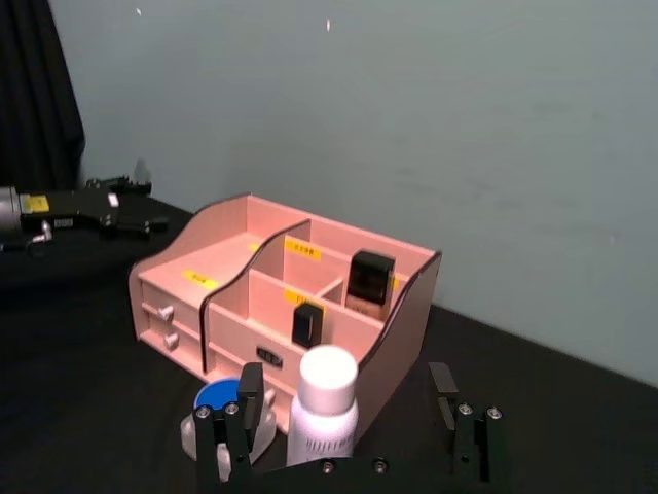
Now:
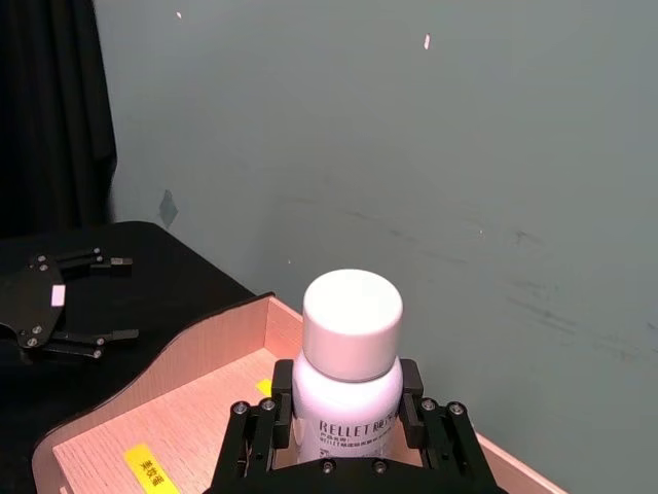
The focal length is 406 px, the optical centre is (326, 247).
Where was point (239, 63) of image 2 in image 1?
[195, 48]
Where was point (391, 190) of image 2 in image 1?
[318, 127]
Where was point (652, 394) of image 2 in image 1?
[474, 219]
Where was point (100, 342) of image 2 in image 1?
[146, 223]
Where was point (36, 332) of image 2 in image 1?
[108, 218]
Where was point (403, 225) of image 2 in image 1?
[328, 149]
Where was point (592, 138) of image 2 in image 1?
[425, 76]
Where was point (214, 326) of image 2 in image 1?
[217, 211]
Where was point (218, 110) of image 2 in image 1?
[181, 86]
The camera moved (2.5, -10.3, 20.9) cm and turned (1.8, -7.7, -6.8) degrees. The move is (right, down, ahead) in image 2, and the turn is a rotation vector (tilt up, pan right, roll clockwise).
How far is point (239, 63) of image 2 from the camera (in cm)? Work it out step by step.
In image 1: (195, 48)
Lens distortion: small
Corrected for the turn = (195, 48) rotated by (-1.8, 7.7, 6.8) degrees = (277, 59)
Disparity in x = 277 − 239 = 38 px
Pixels from centre = 277 − 326 = -49 px
Depth = (focal length × move right − pixels from centre × move ahead) / disparity = (406 × 2.5 − (-49) × 20.9) / 38 = (1015 − (-1024.1)) / 38 = 2039.1 / 38 = 53.7 cm
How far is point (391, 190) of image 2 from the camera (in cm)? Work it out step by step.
In image 1: (318, 127)
Lens distortion: small
Corrected for the turn = (318, 127) rotated by (-1.8, 7.7, 6.8) degrees = (386, 143)
Disparity in y = 143 − 190 = -47 px
Pixels from centre = 143 − 247 = -104 px
Depth = (focal length × move down − pixels from centre × move ahead) / disparity = (406 × (-10.3) − (-104) × 20.9) / (-47) = (-4181.8 − (-2173.6)) / (-47) = -2008.2 / (-47) = 42.7 cm
